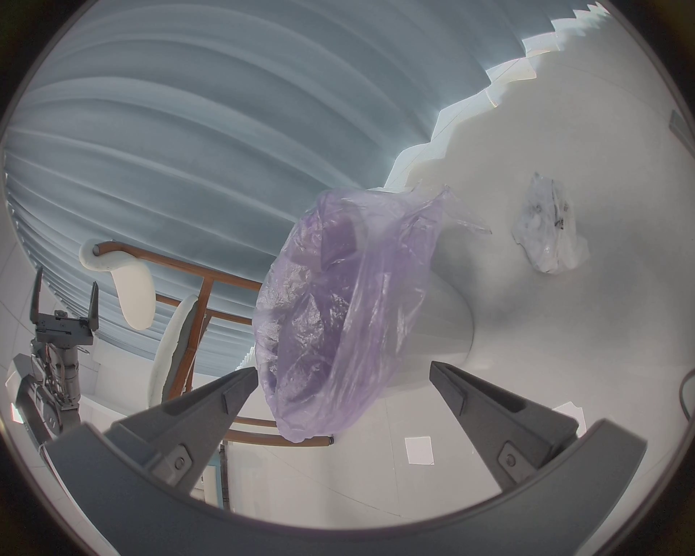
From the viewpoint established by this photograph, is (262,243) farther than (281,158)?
Yes

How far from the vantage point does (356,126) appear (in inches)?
16.87

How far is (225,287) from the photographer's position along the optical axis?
0.788 meters

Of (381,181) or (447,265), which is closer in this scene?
(447,265)

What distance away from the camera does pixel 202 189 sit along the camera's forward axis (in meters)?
0.491

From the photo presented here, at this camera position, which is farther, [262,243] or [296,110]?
[262,243]

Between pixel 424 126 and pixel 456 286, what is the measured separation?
416 mm

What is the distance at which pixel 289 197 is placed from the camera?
523mm

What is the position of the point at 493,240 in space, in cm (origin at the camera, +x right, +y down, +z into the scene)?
(23.8, -6.2, 25.3)

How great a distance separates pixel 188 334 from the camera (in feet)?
1.300

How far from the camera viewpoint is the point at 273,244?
638 mm

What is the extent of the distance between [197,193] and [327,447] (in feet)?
2.895

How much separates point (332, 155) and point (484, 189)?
1.180 feet

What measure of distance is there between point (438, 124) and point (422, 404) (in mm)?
683

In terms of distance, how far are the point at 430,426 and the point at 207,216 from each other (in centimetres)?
79.5

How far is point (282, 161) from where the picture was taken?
0.487m

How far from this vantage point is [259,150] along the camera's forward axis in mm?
447

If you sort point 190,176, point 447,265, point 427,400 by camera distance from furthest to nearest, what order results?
point 190,176 > point 447,265 > point 427,400

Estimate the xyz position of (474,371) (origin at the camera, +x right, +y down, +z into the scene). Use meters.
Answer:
(0.184, 0.134, 0.221)

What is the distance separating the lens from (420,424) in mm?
253

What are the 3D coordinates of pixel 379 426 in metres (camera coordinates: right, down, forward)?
(0.067, 0.304, 0.320)

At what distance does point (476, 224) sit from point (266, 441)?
0.622 m

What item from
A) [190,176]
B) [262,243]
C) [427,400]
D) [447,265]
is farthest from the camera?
[262,243]
